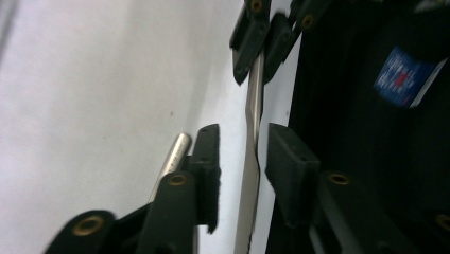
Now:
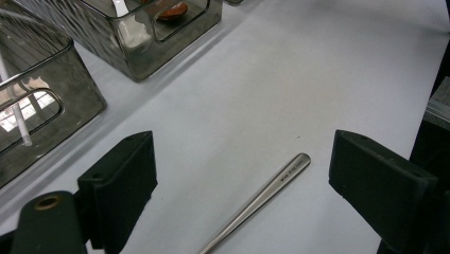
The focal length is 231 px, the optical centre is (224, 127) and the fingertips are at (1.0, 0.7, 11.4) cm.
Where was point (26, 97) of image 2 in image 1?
out of view
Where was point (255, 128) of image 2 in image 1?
[120, 126]
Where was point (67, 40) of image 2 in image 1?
out of view
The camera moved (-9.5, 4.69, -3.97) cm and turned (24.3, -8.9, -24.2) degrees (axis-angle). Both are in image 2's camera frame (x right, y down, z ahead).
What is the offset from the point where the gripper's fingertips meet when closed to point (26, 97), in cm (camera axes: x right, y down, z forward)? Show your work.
Match in image 1: out of view, so can't triangulate
Depth: about 15.8 cm
Right of the camera: about -13.8 cm
Down from the camera: about -2.0 cm
From the fingertips = (right, down, depth) - fingertips = (-13.8, -2.0, 15.8) - (1.0, 0.7, 11.4) = (-14.8, -2.7, 4.4) cm
Is that point where the fingertips would close? no
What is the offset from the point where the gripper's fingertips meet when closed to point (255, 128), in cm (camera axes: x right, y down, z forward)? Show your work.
Match in image 1: (120, 126)
Lens distortion: small
With the camera's turn undone = (120, 126) rotated by (-24.3, 8.9, 24.2) degrees = (145, 187)
Disparity in x = 145 - 255 = -110 px
Pixels from centre = 145 - 224 = -79 px
Depth = (focal length * move right - pixels from centre * move ahead) / disparity = (231 * (-9.5) - (-79) * (-3.97)) / (-110) = (-2194.5 - 313.63) / (-110) = -2508.13 / (-110) = 22.8 cm
Right of the camera = (x - centre x) * depth / focal length = (255 - 224) * 22.8 / 231 = 3.1 cm
Down from the camera = (y - centre y) * depth / focal length = (128 - 127) * 22.8 / 231 = 0.1 cm
From the fingertips = (right, down, depth) - fingertips = (3.1, 0.1, 22.8) - (1.0, 0.7, 11.4) = (2.1, -0.6, 11.4) cm
Is that point where the fingertips would close? no
